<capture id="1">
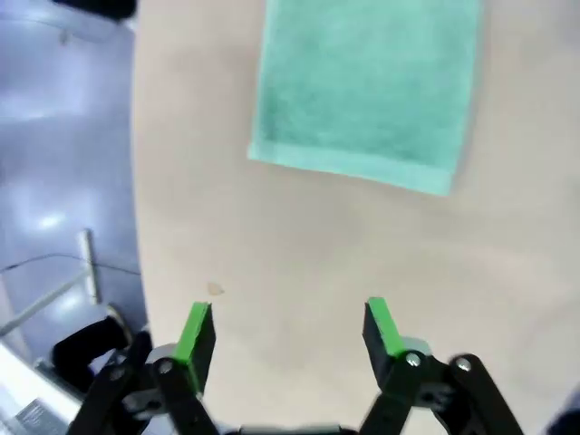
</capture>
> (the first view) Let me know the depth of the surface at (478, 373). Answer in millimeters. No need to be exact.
approximately 87 millimetres
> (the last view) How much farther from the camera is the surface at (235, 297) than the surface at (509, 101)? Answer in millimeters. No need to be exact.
approximately 137 millimetres
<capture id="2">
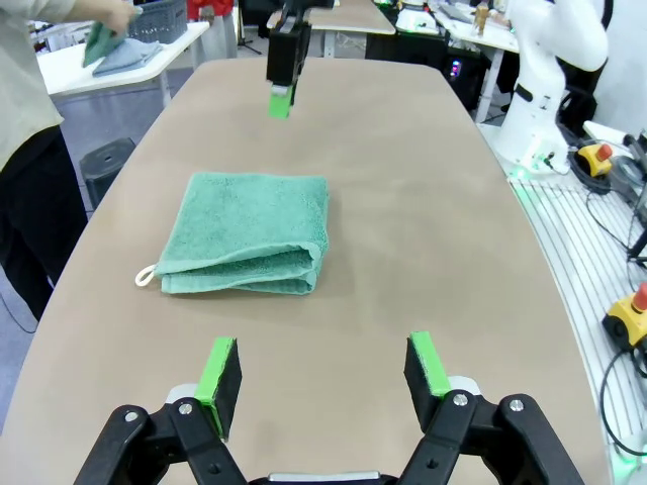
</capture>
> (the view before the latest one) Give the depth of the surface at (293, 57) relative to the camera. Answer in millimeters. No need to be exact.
approximately 250 millimetres
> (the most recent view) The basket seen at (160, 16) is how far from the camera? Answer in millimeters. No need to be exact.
approximately 898 millimetres
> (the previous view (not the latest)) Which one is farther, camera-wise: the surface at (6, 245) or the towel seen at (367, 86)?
the surface at (6, 245)
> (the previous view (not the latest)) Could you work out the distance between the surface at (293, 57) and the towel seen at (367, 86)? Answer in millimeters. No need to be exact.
approximately 66 millimetres
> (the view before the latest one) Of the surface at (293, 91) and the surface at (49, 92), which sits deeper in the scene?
the surface at (49, 92)
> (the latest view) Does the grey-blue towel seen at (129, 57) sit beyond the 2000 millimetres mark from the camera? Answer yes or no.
no
